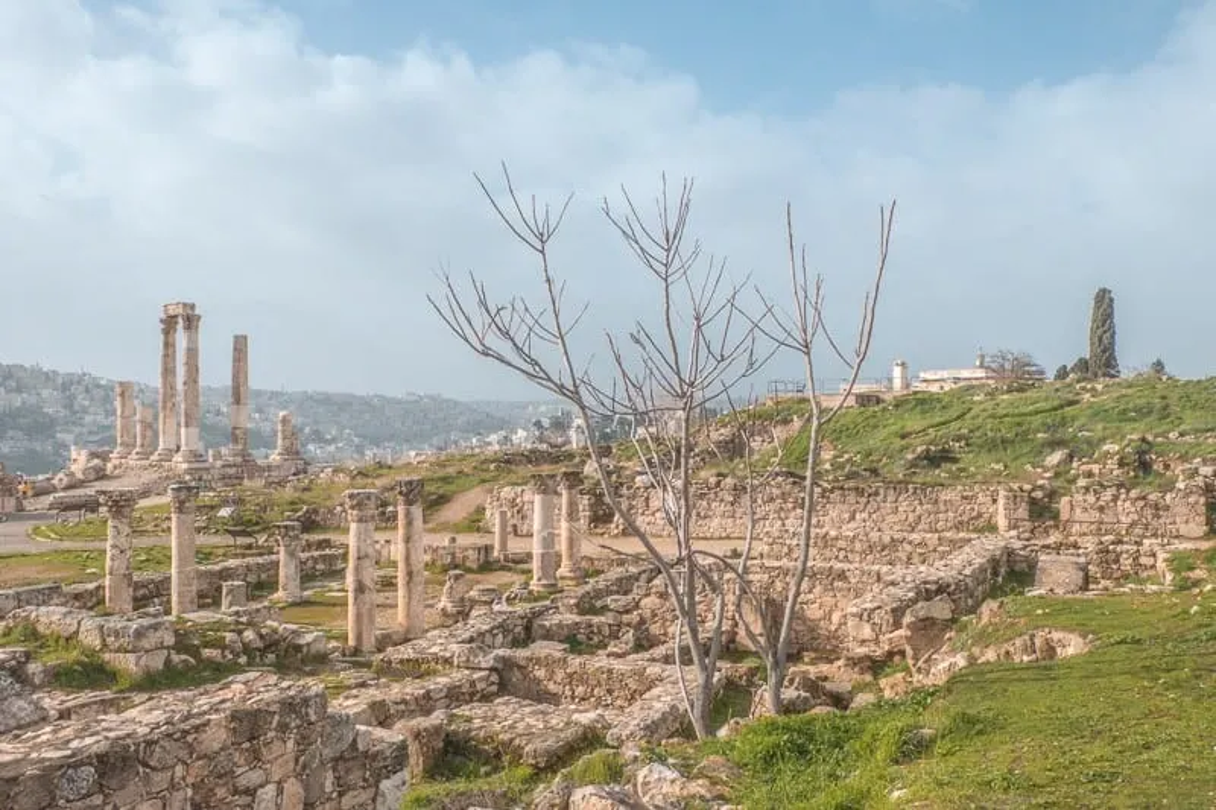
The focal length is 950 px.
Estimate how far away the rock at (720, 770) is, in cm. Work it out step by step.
Opposite edges: (698, 762), (740, 777)
Actual size ~ 34.2 cm
Apparent size = sqrt((740 - 698)**2 + (777 - 762)**2) = 45 px
Depth = focal length * actual size / apparent size = 950 * 34.2 / 45 = 722.0 cm
